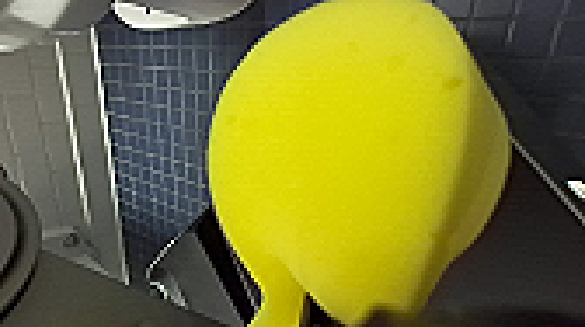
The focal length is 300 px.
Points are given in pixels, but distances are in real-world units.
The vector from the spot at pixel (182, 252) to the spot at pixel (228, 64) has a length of 16.9 in.
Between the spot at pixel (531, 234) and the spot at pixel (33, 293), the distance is 14.8 in.
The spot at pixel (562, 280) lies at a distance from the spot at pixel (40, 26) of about 23.4 in.
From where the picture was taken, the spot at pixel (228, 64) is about 27.7 in away.
